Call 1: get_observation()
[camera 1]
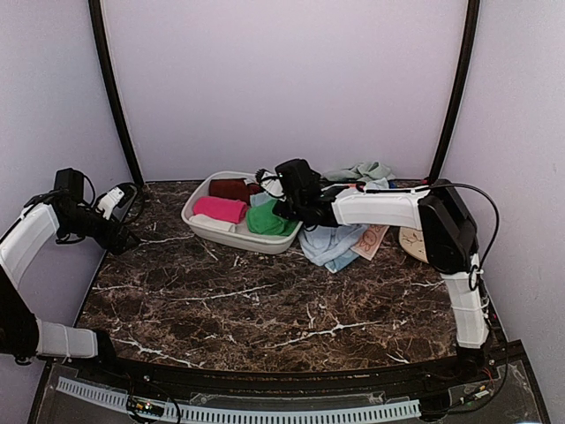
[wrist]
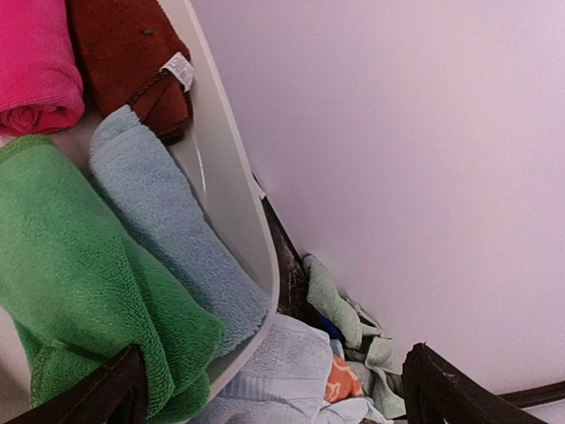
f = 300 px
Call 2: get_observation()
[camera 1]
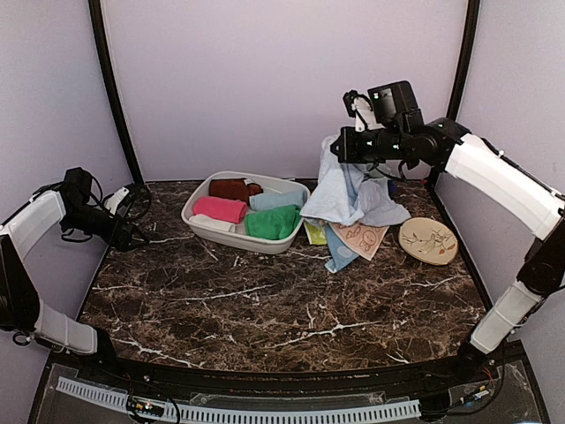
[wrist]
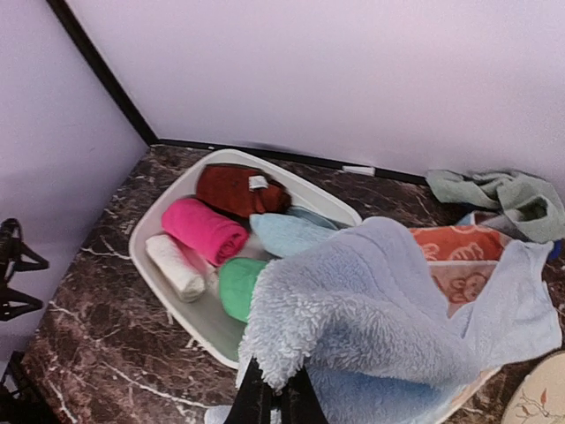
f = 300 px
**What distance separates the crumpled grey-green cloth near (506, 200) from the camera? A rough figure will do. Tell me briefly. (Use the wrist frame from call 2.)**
Its depth is about 352 millimetres.

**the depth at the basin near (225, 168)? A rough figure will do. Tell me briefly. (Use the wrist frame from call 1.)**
The depth is 240 millimetres.

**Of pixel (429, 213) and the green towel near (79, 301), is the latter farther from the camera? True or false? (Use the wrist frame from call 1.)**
False

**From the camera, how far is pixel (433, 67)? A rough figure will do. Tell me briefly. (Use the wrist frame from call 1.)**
About 257 millimetres.

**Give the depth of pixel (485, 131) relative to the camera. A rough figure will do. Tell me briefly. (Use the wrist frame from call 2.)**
Pixel (485, 131) sits about 378 millimetres away.

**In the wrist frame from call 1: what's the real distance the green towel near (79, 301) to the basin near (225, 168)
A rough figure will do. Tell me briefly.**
It comes to 166 millimetres.

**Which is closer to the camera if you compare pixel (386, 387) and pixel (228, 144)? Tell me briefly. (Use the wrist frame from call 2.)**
The nearer one is pixel (386, 387).

